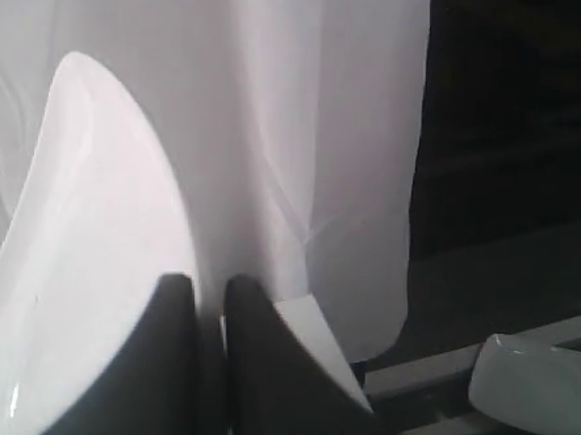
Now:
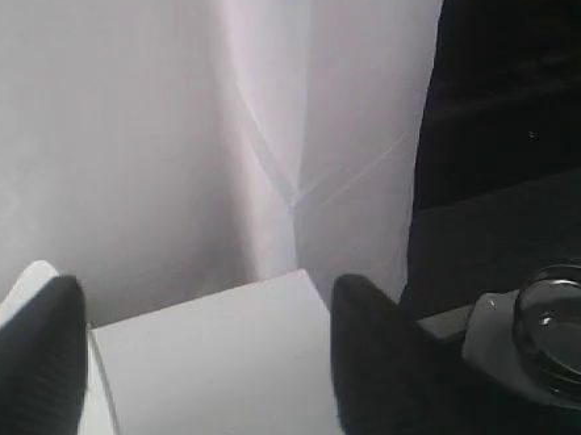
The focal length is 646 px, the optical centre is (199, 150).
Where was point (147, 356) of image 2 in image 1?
hidden
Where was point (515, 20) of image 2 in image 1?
[528, 79]
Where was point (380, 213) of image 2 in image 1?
[378, 253]
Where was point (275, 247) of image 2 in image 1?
[291, 278]
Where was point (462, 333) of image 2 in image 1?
[468, 371]
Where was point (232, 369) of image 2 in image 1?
hidden
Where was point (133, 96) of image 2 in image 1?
[182, 157]
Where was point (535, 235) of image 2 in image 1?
[548, 280]
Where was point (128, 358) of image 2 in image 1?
hidden
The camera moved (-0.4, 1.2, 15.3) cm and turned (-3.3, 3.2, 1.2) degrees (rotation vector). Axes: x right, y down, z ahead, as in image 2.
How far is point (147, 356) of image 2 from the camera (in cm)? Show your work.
Same point in image 1: hidden, so can't triangulate
Estimated depth ≈ 46.8 cm
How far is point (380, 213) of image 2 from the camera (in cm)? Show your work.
Same point in image 1: (378, 253)
Lens distortion: small
Corrected for the turn = (378, 253) rotated by (3.3, -3.2, -1.2) degrees = (340, 211)
Parallax in x = 340 - 380 = -40 px
Pixels from centre = 340 - 199 = 141 px
Depth = (focal length × move right - pixels from centre × move ahead) / parallax = (646 × (-0.4) - 141 × 15.3) / (-40) = (-258.4 - 2157.3) / (-40) = -2415.7 / (-40) = 60.4 cm
